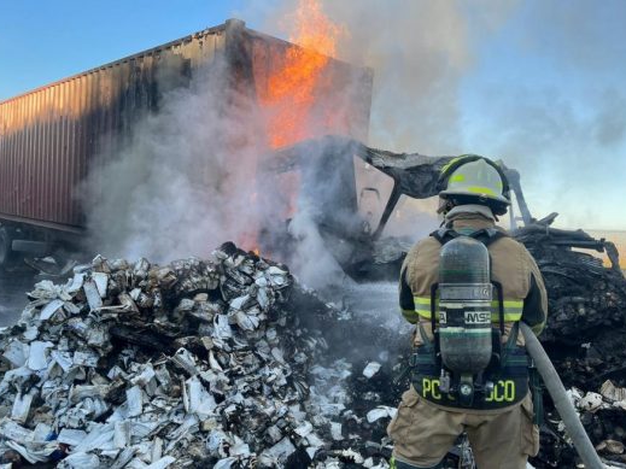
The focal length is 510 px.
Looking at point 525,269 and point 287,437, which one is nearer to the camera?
point 525,269

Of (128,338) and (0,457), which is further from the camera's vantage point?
(128,338)

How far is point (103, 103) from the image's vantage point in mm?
9478

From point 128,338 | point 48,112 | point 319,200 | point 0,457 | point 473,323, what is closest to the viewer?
point 473,323

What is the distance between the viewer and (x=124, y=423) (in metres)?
3.65

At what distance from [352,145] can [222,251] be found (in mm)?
2116

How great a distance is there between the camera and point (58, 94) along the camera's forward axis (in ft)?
36.7

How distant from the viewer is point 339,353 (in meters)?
5.31

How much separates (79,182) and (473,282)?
9.56m

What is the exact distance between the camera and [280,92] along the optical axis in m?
7.45

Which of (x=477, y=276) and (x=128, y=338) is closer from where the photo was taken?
(x=477, y=276)

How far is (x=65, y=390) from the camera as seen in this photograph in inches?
165

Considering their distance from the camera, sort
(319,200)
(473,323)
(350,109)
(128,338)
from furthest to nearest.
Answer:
1. (350,109)
2. (319,200)
3. (128,338)
4. (473,323)

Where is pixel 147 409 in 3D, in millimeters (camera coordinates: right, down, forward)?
(-1219, 1294, 3860)

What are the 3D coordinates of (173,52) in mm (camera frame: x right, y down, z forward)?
(-2104, -2745, 7852)

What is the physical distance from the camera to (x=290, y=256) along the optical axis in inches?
258

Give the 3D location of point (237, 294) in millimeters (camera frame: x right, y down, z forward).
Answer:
(-757, 603, 5180)

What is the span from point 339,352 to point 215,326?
1361mm

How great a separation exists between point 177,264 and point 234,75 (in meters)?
3.06

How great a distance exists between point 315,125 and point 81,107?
201 inches

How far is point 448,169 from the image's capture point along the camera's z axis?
237cm

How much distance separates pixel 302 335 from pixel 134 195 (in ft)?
13.7

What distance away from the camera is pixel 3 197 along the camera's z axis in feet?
45.0
